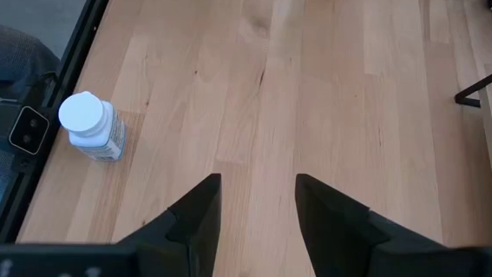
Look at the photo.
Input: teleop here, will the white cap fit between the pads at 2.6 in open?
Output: Yep.
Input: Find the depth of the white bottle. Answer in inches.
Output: 10.1
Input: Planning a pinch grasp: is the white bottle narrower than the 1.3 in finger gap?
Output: Nope.
